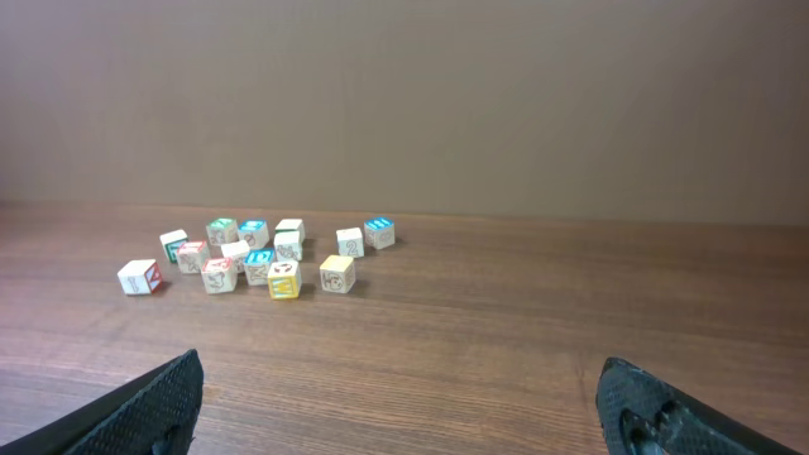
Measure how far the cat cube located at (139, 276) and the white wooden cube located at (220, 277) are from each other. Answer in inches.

approx. 3.6 inches

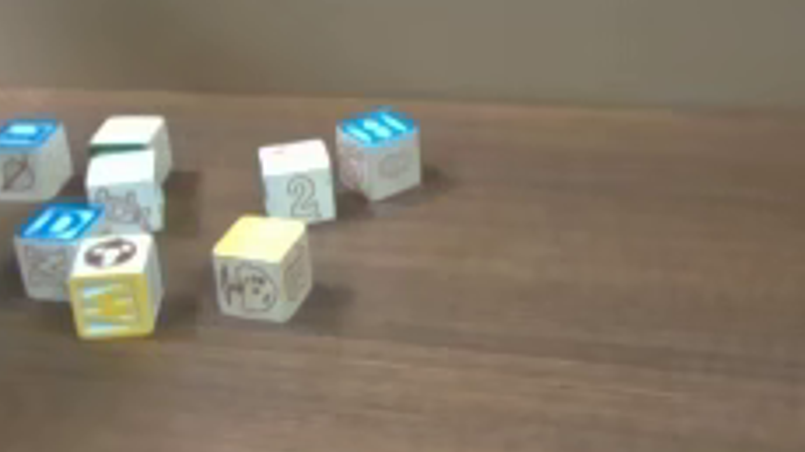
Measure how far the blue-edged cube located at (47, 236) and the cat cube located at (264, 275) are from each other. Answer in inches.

approx. 3.8 inches

